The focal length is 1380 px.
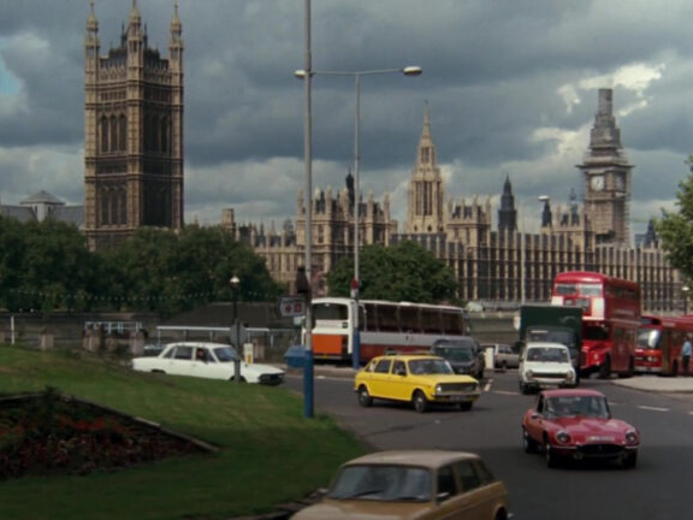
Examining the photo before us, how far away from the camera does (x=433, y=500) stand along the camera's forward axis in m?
14.1

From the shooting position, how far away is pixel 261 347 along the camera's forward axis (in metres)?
73.4

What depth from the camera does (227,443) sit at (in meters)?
23.2

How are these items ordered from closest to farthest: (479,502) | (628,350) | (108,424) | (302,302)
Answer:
(479,502), (108,424), (302,302), (628,350)

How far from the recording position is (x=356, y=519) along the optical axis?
43.9 ft

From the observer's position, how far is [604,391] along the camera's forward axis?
1808 inches

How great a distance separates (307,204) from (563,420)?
951 cm

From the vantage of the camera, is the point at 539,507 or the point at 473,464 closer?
the point at 473,464

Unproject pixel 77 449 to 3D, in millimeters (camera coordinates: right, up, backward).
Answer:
(-3964, -2794, -20293)

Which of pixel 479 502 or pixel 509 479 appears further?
pixel 509 479

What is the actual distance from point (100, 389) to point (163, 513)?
37.2 ft

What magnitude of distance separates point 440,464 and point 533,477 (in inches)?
305

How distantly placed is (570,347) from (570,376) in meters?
9.25

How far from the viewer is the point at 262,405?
99.4 ft

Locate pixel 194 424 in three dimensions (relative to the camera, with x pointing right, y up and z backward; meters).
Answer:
(-2.73, -2.95, -24.76)

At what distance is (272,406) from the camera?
30.4m

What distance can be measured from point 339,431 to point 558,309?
2722 centimetres

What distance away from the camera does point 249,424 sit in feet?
86.2

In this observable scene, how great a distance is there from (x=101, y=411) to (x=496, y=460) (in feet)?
22.8

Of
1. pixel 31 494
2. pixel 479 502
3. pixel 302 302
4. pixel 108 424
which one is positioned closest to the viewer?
pixel 479 502

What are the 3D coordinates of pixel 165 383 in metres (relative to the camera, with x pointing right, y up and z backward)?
(-4.10, -2.79, -31.20)

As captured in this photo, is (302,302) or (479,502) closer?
(479,502)

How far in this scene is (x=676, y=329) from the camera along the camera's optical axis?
62306 mm
